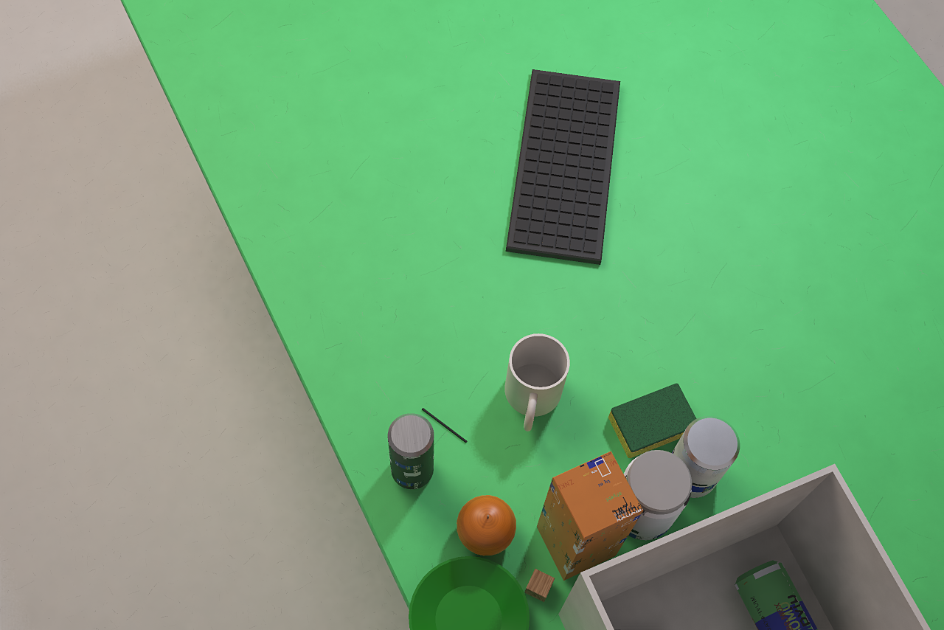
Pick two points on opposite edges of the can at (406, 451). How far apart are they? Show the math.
Actual size ≈ 5.0 cm
Edges: (389, 451), (433, 451)
Apparent size = 433 − 389 = 44 px
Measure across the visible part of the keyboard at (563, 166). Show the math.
Actual size ≈ 12.8 cm
Edges: (519, 160), (610, 173)
Apparent size = √((610 − 519)² + (173 − 160)²) = 92 px
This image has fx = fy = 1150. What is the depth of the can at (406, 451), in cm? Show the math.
Depth = focal length × actual size / apparent size = 1150 × 5.0 / 44 = 130.7 cm
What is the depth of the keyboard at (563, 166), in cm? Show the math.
Depth = focal length × actual size / apparent size = 1150 × 12.8 / 92 = 160.0 cm
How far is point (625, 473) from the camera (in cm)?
133.6
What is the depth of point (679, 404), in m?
1.454
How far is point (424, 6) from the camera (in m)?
1.748
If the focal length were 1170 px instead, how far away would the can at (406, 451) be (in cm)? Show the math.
Depth = focal length × actual size / apparent size = 1170 × 5.0 / 44 = 133.0 cm
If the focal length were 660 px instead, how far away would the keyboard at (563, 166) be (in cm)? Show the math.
Depth = focal length × actual size / apparent size = 660 × 12.8 / 92 = 91.8 cm
